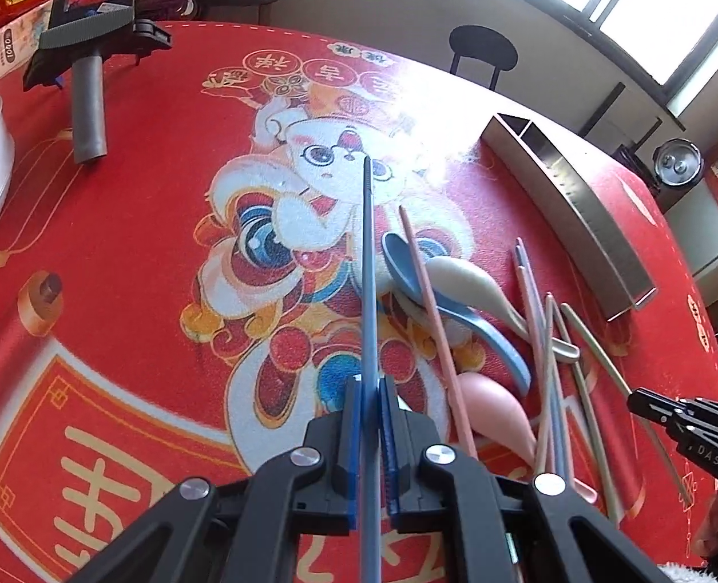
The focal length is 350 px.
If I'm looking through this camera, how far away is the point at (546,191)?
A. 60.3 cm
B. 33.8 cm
B.
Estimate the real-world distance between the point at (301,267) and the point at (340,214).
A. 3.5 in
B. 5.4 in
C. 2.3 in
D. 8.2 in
C.
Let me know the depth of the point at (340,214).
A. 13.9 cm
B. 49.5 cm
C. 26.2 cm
C.
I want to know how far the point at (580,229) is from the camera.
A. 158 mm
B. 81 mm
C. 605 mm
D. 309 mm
D.
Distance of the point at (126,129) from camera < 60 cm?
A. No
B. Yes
B.
